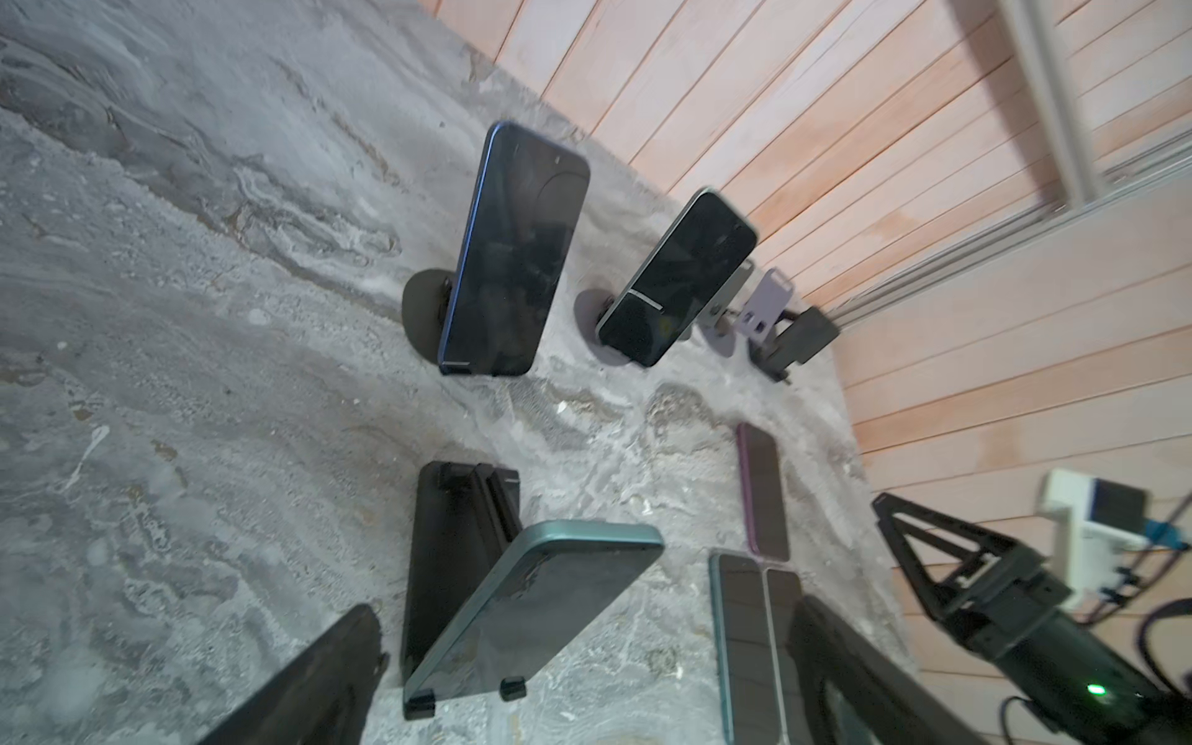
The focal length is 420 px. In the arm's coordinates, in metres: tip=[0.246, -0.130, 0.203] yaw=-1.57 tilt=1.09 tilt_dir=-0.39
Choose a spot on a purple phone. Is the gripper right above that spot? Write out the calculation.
Purple phone: pixel (755, 443)
Where the gripper would land: (383, 621)
Error right in the image ~ 0.376 m
Error up in the image ~ 0.174 m
Image right, in the arm's axes = (cos(yaw), sin(yaw)) = (cos(-1.57), sin(-1.57)) = (0.001, -1.000)
Image up, in the arm's axes = (-sin(yaw), cos(yaw)) = (1.000, 0.001)
Move = error right * image right + error up * image up = 0.376 * (0.001, -1.000) + 0.174 * (1.000, 0.001) = (0.174, -0.376) m
New position = tip + move = (0.246, -0.130) + (0.174, -0.376) = (0.420, -0.506) m
Length of the move = sqrt(0.174**2 + (-0.376)**2) = 0.414 m
Lined up (within 0.02 m)? 0.414 >= 0.02, so no
